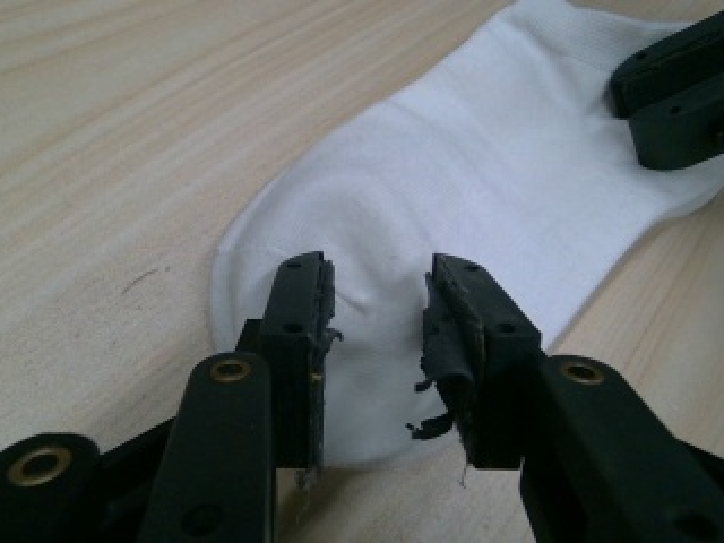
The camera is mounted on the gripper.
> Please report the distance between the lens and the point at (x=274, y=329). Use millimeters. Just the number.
72
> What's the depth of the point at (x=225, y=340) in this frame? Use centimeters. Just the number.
10.2
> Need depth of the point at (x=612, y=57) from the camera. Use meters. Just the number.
0.175
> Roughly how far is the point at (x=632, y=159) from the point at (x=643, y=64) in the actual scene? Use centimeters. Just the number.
3.2
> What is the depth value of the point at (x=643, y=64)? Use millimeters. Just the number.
166
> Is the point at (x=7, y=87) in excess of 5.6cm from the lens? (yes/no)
Yes.
